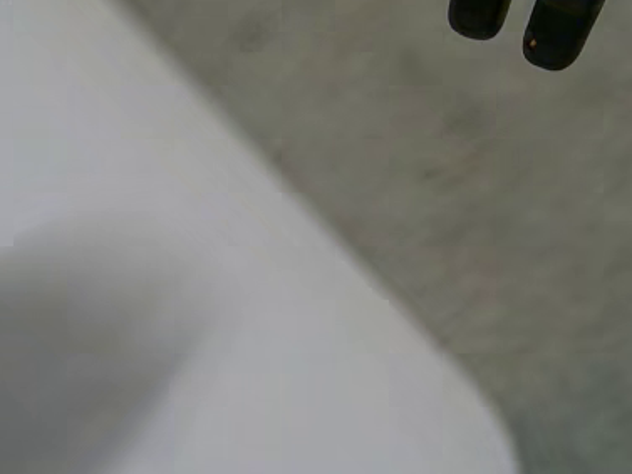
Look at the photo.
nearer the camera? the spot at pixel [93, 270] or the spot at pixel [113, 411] The spot at pixel [113, 411] is closer to the camera.
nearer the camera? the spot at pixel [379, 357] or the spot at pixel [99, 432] The spot at pixel [99, 432] is closer to the camera.
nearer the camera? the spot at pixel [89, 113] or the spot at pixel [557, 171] The spot at pixel [89, 113] is closer to the camera.
